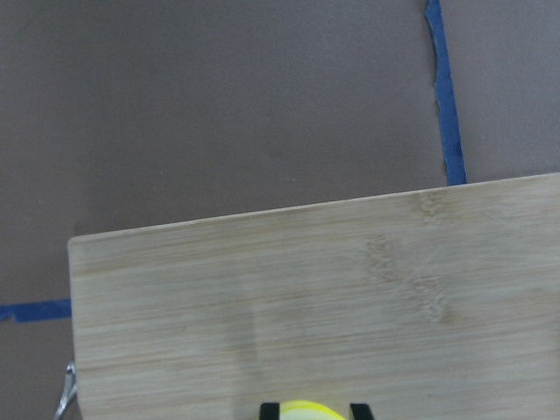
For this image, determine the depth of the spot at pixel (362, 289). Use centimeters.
21.0cm.
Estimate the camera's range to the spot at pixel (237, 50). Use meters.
0.232m.
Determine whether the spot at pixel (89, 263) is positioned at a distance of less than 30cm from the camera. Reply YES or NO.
YES.
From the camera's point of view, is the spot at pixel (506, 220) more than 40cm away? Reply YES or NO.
NO.
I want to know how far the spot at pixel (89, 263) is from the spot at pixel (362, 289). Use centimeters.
14.6cm.
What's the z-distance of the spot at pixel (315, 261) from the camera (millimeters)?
212mm.
